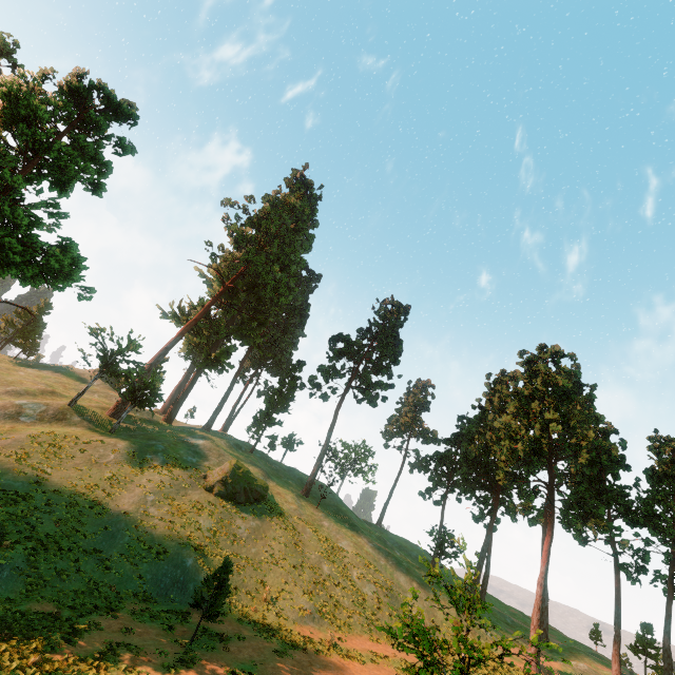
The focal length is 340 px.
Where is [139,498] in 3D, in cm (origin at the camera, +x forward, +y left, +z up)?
(2567, 1504, -1223)

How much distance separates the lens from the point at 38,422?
102 feet

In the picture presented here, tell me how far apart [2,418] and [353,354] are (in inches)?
1592

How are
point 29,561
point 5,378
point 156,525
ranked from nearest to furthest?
point 29,561
point 156,525
point 5,378

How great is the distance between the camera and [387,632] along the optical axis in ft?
37.9

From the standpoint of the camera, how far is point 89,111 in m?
17.0

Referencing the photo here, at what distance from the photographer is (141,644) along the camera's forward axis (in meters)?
14.7

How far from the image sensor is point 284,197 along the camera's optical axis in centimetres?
5750

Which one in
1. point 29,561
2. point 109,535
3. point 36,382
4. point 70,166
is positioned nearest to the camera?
point 70,166

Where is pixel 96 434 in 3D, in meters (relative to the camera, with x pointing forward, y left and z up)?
(33.22, 23.72, -9.50)

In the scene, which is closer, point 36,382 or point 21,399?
point 21,399

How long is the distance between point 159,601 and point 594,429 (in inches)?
1818

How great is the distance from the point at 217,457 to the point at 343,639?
22.4 meters

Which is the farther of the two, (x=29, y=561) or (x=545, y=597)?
(x=545, y=597)

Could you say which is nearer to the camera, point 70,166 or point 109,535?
point 70,166

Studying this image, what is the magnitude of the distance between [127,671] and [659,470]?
165 feet

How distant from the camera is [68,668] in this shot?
12.0m

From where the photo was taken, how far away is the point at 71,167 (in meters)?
15.5

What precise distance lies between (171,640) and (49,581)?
7.10m

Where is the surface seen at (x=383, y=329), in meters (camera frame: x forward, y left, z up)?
(56.97, -7.74, 1.34)

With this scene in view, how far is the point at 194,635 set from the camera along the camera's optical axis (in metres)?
16.4

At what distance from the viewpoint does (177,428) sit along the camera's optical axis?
46.9 m

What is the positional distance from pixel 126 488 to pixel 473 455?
37.1 m
